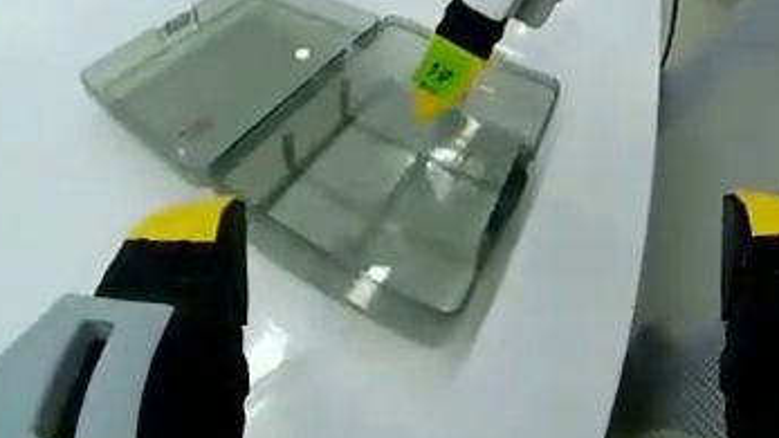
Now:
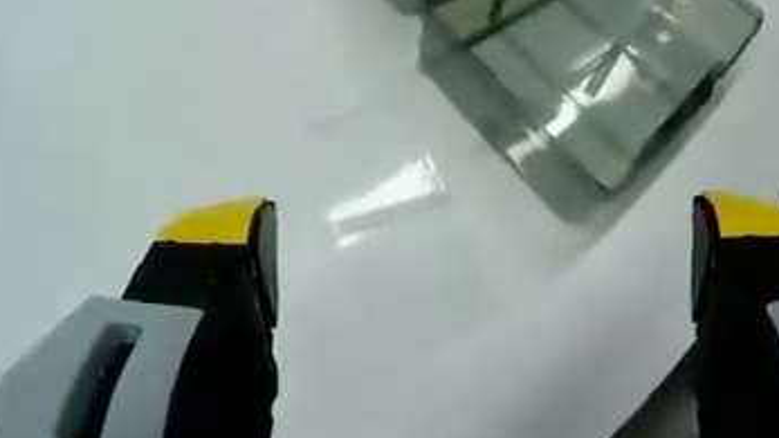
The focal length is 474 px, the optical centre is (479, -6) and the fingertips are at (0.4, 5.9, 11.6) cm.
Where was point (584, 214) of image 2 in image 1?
[443, 335]
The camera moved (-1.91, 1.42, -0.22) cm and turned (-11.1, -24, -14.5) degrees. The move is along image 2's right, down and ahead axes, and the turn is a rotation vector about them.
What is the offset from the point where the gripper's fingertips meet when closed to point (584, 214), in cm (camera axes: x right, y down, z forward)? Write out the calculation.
In image 1: (443, 335)
Lens distortion: too large to triangulate
Depth by eye ≈ 19.3 cm
Right of the camera ≈ 4.7 cm
Down from the camera ≈ 9.9 cm
Offset = (right, down, depth) − fingertips = (4.7, 9.9, 19.3) − (0.4, 5.9, 11.6) = (4.3, 4.0, 7.7) cm
Between the fingers? no
